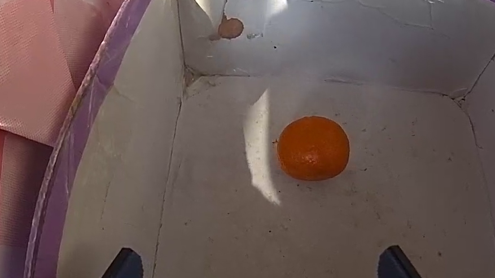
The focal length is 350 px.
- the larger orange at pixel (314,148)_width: 4.5 cm.
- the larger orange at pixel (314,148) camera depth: 20.9 cm.
